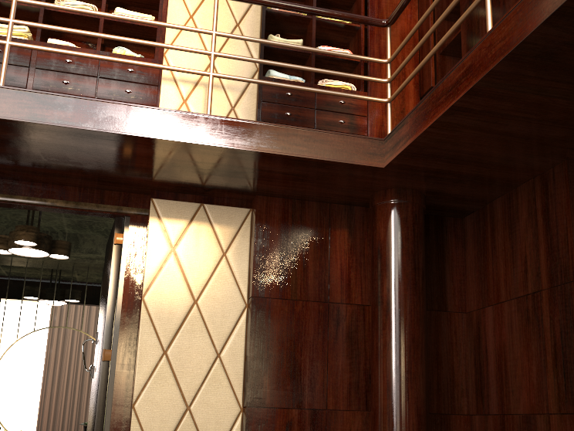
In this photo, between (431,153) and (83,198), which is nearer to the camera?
(431,153)

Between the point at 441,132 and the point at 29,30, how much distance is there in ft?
8.83

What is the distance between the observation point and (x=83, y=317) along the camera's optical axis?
5553mm

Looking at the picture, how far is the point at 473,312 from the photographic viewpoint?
13.4 ft

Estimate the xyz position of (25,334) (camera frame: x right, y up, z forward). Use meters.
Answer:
(-2.07, -0.94, 5.41)

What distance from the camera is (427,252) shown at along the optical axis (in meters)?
4.23

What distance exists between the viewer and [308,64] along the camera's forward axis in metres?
4.74

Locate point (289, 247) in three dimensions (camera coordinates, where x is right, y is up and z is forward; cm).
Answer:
(2, -19, 402)

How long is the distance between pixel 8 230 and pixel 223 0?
7.98 ft

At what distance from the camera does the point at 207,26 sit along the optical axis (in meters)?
4.39

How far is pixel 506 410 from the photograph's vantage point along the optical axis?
3.63 m

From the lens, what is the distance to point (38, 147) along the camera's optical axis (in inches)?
136

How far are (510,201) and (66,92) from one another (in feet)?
8.71

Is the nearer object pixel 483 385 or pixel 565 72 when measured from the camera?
pixel 565 72

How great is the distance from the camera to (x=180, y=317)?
3.84 m

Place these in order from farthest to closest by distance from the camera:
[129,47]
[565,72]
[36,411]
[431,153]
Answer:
[36,411], [129,47], [431,153], [565,72]

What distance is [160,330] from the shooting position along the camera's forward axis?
3.79m

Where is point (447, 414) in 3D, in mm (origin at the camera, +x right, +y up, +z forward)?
(947, -1170, 3975)

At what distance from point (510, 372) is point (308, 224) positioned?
1408 mm

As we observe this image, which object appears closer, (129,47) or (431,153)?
(431,153)

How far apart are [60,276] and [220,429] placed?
8.15 ft

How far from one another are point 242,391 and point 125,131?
5.15 feet

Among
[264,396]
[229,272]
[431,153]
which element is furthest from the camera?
[229,272]
